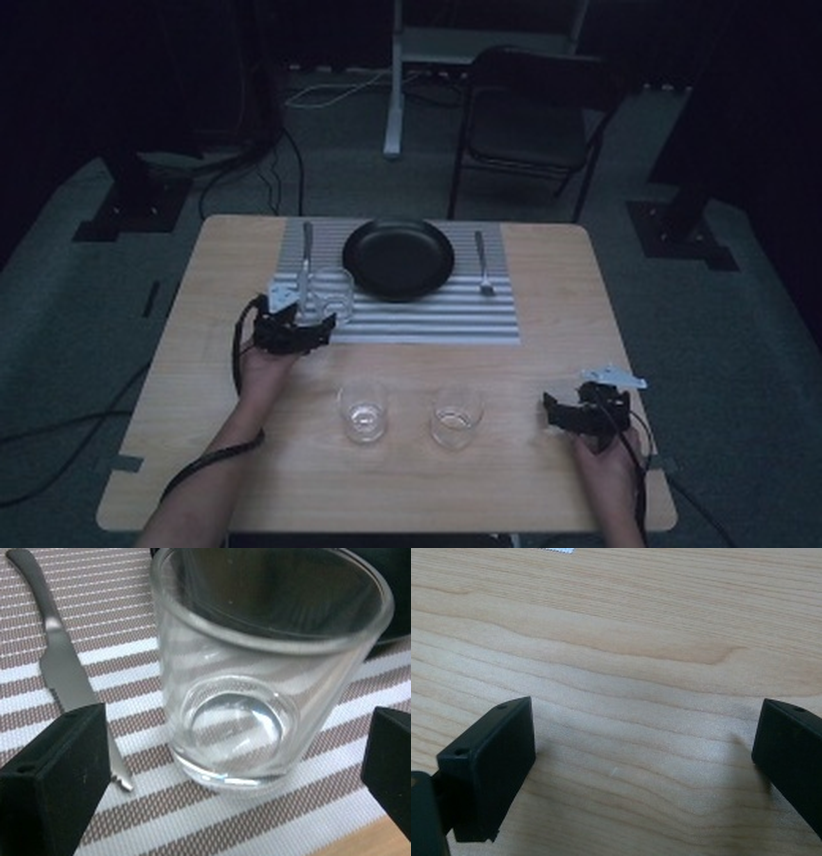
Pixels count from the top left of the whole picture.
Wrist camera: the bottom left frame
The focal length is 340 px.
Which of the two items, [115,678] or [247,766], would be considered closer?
[247,766]

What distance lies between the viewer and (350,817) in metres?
0.145

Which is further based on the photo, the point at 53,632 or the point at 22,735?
the point at 53,632

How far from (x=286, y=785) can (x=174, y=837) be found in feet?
0.180

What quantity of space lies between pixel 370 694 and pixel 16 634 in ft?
0.700

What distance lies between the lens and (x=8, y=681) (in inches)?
7.22

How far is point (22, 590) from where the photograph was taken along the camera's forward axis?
24.2 cm

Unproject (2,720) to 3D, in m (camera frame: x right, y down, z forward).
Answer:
(-0.099, 0.009, 0.166)

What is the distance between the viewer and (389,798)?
0.089 m

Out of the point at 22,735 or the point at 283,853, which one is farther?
the point at 22,735

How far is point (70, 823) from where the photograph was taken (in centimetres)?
7.6

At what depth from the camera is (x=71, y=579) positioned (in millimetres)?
256

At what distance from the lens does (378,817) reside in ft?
0.478

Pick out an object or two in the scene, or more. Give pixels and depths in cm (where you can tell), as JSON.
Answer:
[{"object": "black plate", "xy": [408, 573], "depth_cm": 25.8}, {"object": "clear empty glass", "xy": [256, 661]}, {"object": "knife", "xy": [60, 661], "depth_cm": 19.2}]

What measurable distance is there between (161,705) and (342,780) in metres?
0.095

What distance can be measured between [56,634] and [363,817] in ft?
0.621

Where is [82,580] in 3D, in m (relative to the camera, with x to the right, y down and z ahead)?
(-0.090, -0.089, 0.255)

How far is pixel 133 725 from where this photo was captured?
0.169 metres
